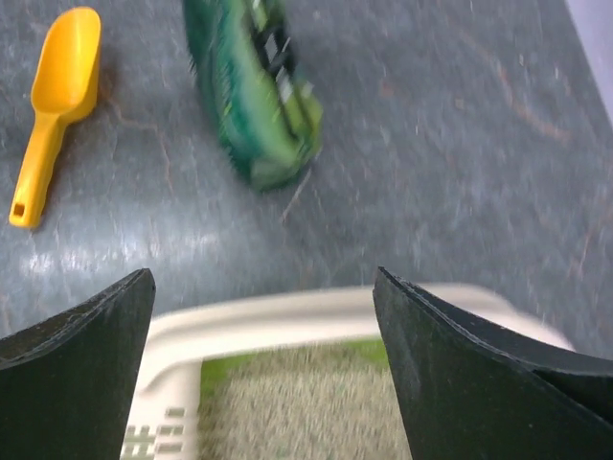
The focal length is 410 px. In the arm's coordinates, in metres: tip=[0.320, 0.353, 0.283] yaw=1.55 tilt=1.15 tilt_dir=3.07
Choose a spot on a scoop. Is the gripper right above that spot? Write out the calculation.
Scoop: at (65, 81)
Going straight down, the gripper lands at: (244, 313)
Error right in the picture ≈ -0.181 m
Error up in the picture ≈ 0.237 m
Picture right, in the arm's axes = (cos(yaw), sin(yaw)) = (cos(1.55), sin(1.55)) = (0.021, 1.000)
Picture up, in the arm's axes = (-sin(yaw), cos(yaw)) = (-1.000, 0.021)
Move = error right × picture right + error up × picture up = -0.181 × (0.021, 1.000) + 0.237 × (-1.000, 0.021) = (-0.241, -0.176) m
New position = tip + move = (0.320, 0.353) + (-0.241, -0.176) = (0.079, 0.177) m
Length of the move = √((-0.241)² + (-0.176)²) = 0.298 m
Lined up (within 0.02 m)? 0.298 ≥ 0.02, so no
